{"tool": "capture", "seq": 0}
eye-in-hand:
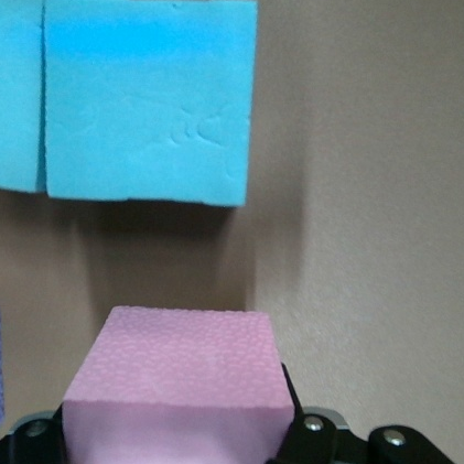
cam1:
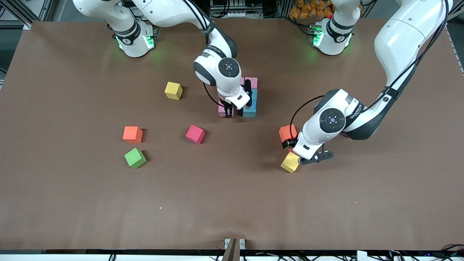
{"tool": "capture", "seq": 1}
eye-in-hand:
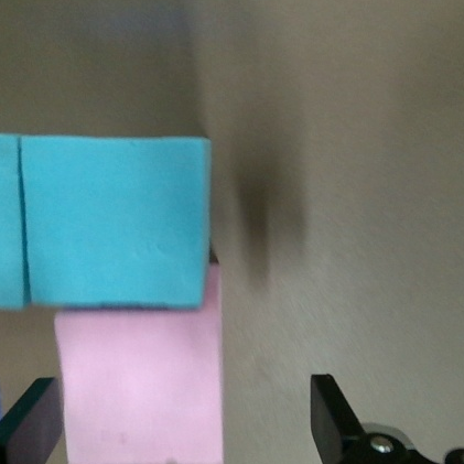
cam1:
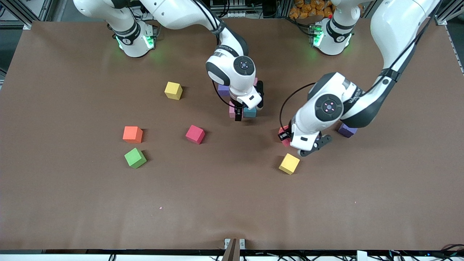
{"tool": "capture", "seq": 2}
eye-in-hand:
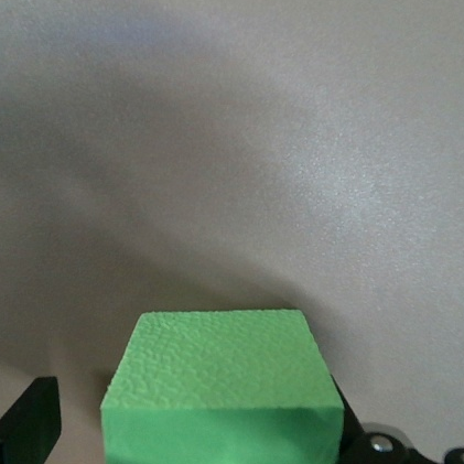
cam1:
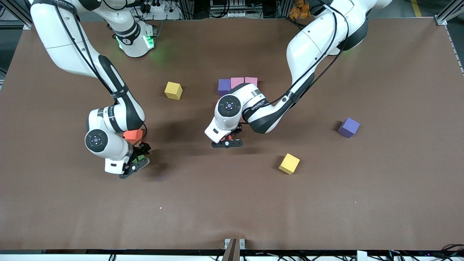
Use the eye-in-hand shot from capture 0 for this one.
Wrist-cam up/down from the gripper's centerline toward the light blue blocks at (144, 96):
up
